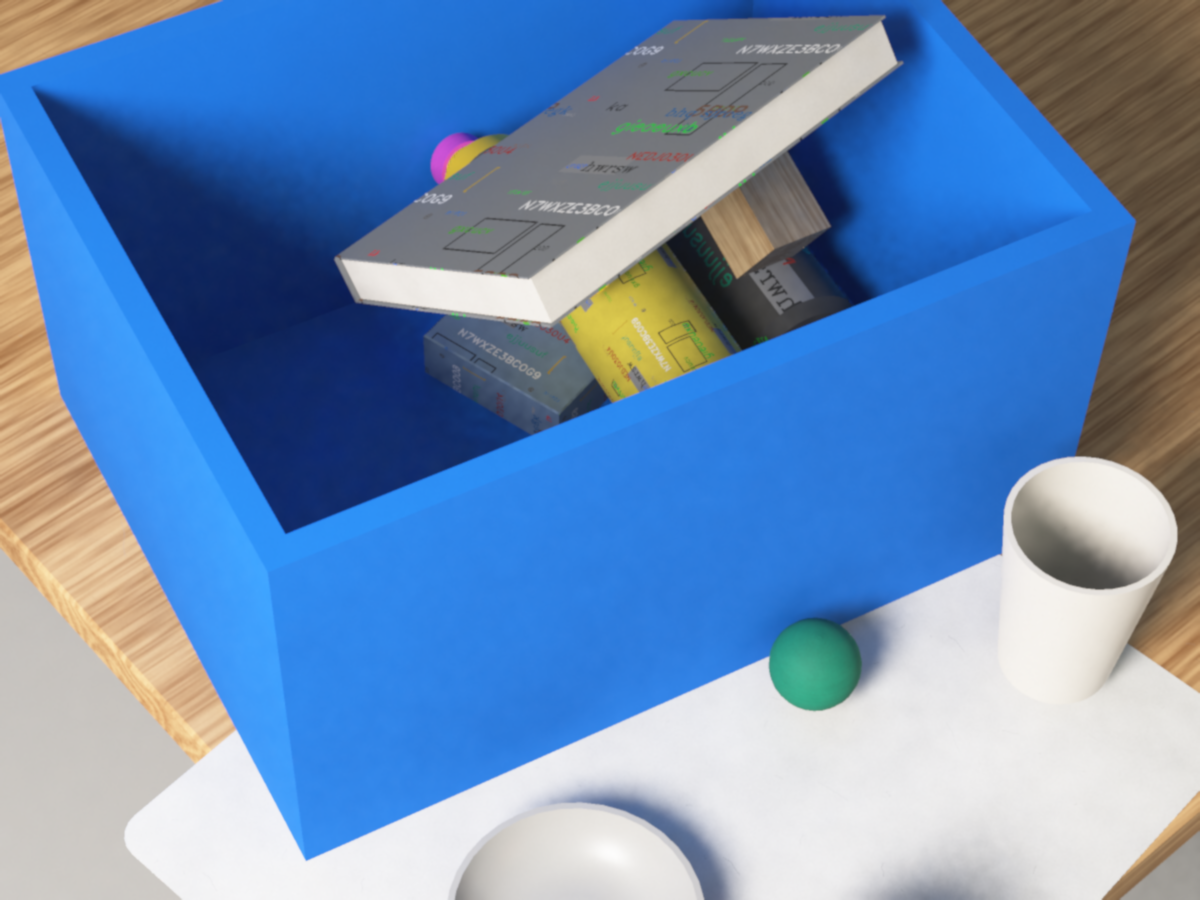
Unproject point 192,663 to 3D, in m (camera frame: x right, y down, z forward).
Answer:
(-0.190, 0.100, 1.251)

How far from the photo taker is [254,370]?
4.452 feet

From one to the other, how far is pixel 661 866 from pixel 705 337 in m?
0.252

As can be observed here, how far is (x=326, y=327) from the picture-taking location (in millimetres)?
1376

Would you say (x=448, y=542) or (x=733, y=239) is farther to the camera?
(x=733, y=239)

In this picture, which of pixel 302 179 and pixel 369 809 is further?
pixel 302 179

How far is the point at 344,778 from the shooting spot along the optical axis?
115.1cm

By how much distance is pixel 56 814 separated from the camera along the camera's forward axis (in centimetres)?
203.8

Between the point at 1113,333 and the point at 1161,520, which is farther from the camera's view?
the point at 1113,333

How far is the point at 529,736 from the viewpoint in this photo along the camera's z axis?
120.3 cm

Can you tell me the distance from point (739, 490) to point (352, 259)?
20.2 cm

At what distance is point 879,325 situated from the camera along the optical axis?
43.21 inches

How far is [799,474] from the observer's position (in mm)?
1152

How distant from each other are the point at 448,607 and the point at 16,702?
108.9 cm

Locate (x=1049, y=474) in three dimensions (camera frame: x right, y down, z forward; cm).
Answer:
(20.2, 1.1, 120.4)

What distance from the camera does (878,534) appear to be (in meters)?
1.225

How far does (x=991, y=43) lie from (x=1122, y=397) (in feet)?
0.862

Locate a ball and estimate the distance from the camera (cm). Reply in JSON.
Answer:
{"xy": [815, 664], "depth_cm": 121.0}
